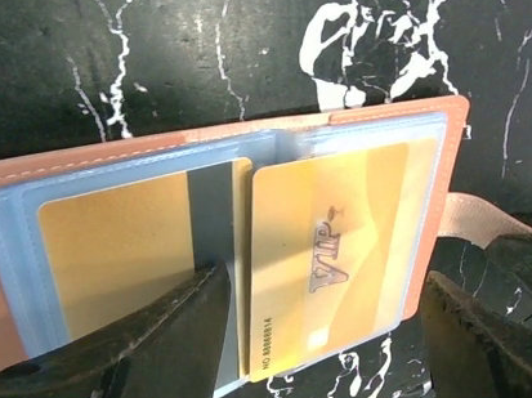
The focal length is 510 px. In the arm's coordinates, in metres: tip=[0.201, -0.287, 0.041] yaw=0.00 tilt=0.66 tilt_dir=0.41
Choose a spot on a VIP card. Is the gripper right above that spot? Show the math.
VIP card: pixel (325, 255)
Going straight down, the gripper lands at: (297, 254)
Error right in the picture ≈ 0.011 m
Error up in the picture ≈ -0.005 m
Picture right, in the arm's axes = (cos(yaw), sin(yaw)) = (cos(0.00), sin(0.00)) = (1.000, 0.000)
Picture up, in the arm's axes = (-sin(yaw), cos(yaw)) = (0.000, 1.000)
Move = error right × picture right + error up × picture up = 0.011 × (1.000, 0.000) + (-0.005) × (0.000, 1.000) = (0.011, -0.005) m
New position = tip + move = (0.201, -0.287) + (0.011, -0.005) = (0.212, -0.292) m
Length of the move = √(0.011² + (-0.005)²) = 0.012 m
Lined up (within 0.02 m)? 0.012 < 0.02, so yes
